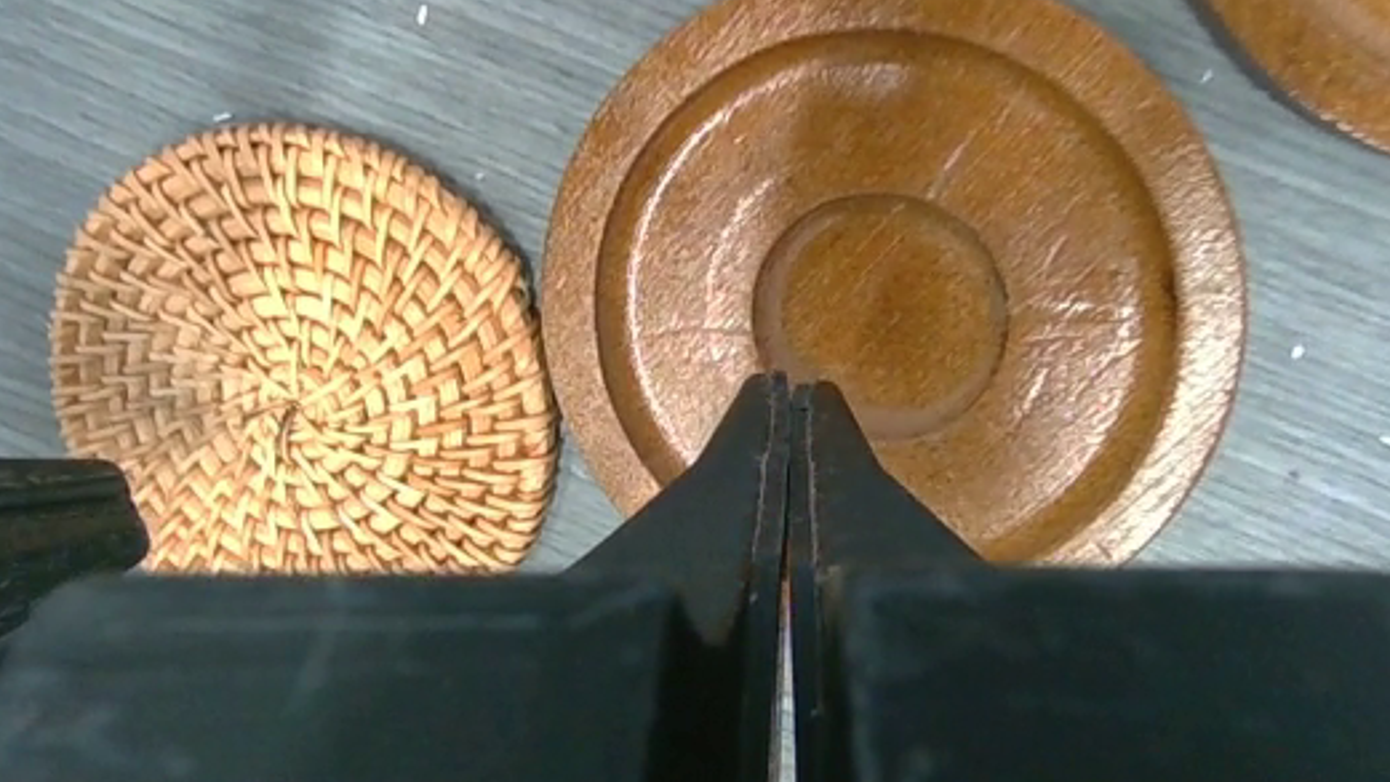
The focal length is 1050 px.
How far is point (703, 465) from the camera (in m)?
0.107
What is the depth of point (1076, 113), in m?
0.153
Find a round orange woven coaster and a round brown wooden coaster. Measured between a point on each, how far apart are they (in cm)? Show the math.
Round orange woven coaster: at (294, 340), depth ≈ 18.4 cm
Round brown wooden coaster: at (887, 180), depth ≈ 15.9 cm
Gap in the image plane ≈ 10.6 cm
Depth gap = 18.4 − 15.9 = 2.5 cm
Straight-line distance = √(gap in the image plane² + depth gap²) = √(10.6² + 2.5²) = 10.9 cm
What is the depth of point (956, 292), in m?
0.162
